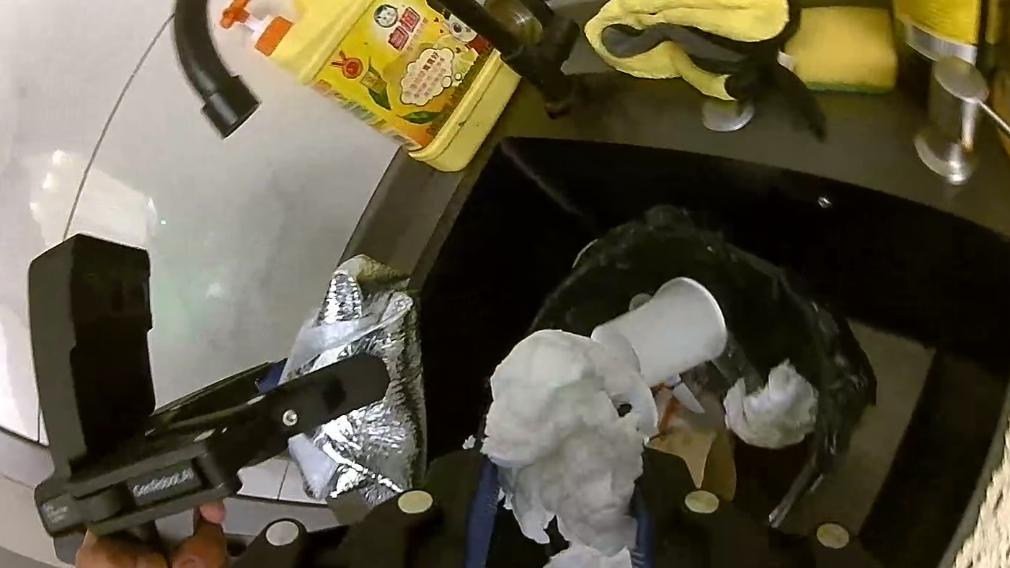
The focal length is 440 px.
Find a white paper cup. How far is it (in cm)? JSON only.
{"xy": [669, 331], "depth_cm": 31.2}
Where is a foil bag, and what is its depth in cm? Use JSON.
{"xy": [373, 432], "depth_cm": 15.1}
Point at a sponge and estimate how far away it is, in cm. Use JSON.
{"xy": [842, 50], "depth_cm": 18.1}
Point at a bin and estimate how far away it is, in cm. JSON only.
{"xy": [835, 338], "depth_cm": 22.5}
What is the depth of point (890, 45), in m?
0.161
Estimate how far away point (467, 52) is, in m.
0.330
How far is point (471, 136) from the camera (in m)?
0.365
